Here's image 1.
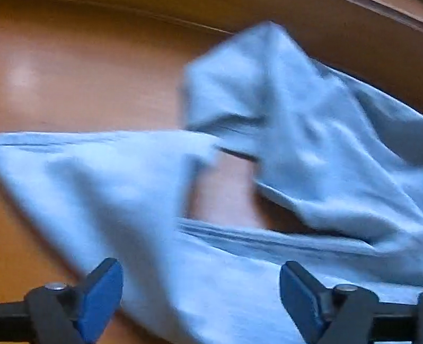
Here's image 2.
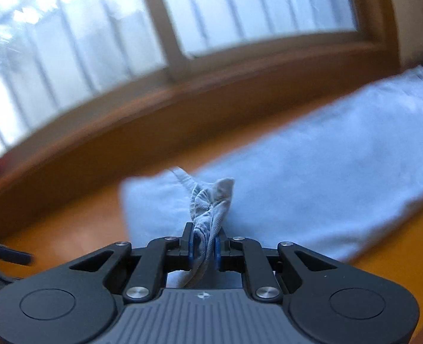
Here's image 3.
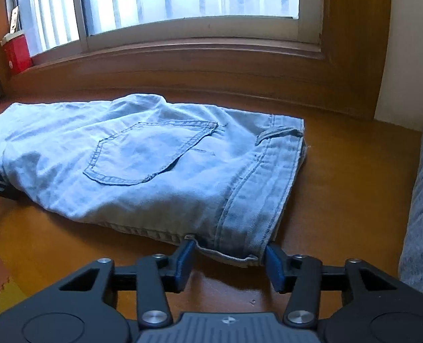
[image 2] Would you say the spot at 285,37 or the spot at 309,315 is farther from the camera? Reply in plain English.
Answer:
The spot at 285,37, it's more distant.
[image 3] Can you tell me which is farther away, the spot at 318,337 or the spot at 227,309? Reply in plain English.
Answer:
The spot at 227,309 is farther.
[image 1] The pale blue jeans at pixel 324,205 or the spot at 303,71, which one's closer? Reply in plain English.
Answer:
The pale blue jeans at pixel 324,205 is the nearer one.
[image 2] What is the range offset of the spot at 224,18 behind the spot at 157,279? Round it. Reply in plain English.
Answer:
16 in.
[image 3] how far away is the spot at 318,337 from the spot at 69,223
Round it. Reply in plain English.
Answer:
Just about 9 in.
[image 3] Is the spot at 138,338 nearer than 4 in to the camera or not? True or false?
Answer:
true
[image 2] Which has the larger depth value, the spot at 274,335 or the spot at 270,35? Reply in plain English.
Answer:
The spot at 270,35 is further.
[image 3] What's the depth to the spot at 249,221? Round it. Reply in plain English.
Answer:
That's 6 in.
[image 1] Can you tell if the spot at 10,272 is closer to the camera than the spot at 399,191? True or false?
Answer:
true
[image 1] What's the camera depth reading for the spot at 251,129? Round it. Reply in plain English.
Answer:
It's about 13 in away.
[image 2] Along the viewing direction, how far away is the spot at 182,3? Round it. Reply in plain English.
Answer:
About 17 in from the camera.
